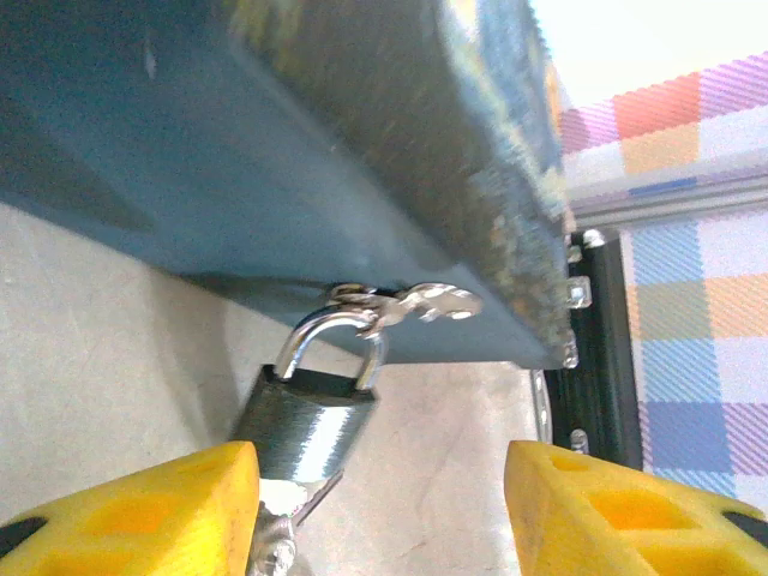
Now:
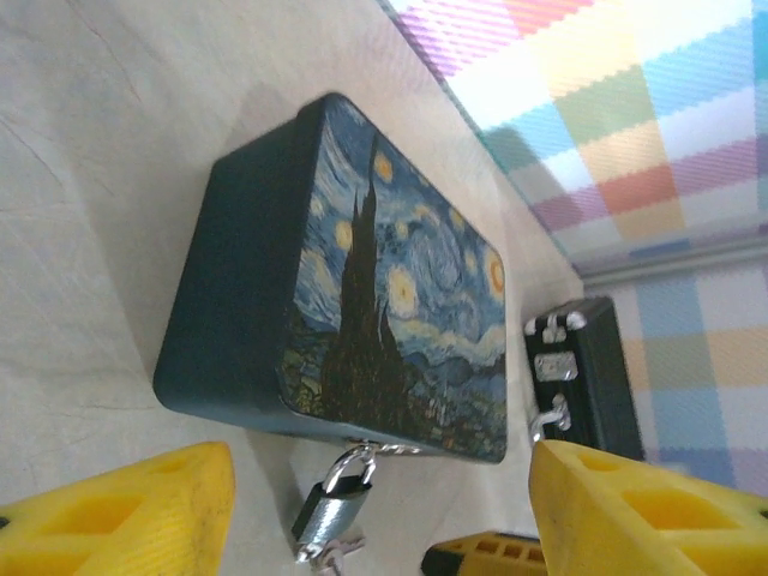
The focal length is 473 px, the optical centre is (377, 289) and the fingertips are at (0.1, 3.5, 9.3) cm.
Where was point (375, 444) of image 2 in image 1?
[388, 298]
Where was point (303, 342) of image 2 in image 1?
out of view
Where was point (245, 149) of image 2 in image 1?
out of view
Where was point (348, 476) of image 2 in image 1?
[332, 374]
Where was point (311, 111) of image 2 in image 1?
out of view
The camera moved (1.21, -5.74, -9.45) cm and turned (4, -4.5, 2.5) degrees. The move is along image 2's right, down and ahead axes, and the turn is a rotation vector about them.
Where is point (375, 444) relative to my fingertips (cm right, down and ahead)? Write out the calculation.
Match in image 1: (388, 298)
Lens distortion: small
With the camera's turn undone = (388, 298) rotated by (-4, 4.5, -2.5) degrees = (427, 330)
Disparity in y = 330 - 444 = -114 px
Pixels from centre = 330 - 289 = 41 px
Depth = (focal length · move down - pixels from centre · move ahead) / disparity = (473 · (-5.74) - 41 · (-9.45)) / (-114) = (-2715.02 - (-387.45)) / (-114) = -2327.57 / (-114) = 20.4 cm
Right of the camera = (x - centre x) · depth / focal length = (375 - 377) · 20.4 / 473 = -0.1 cm
Down from the camera = (y - centre y) · depth / focal length = (444 - 289) · 20.4 / 473 = 6.7 cm
From the fingertips = (right, down, depth) - fingertips = (-0.1, 6.7, 20.4) - (0.1, 3.5, 9.3) = (-0.2, 3.2, 11.1) cm
Between the fingers? no
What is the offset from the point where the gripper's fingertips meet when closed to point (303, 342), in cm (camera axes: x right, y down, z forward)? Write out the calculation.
Match in image 1: out of view, so can't triangulate
Depth by eye ≈ 14.9 cm
Right of the camera = (x - centre x) · depth / focal length = (303 - 377) · 14.9 / 473 = -2.3 cm
Down from the camera = (y - centre y) · depth / focal length = (342 - 289) · 14.9 / 473 = 1.7 cm
From the fingertips = (right, down, depth) - fingertips = (-2.3, 1.7, 14.9) - (0.1, 3.5, 9.3) = (-2.4, -1.8, 5.6) cm
Between the fingers? no
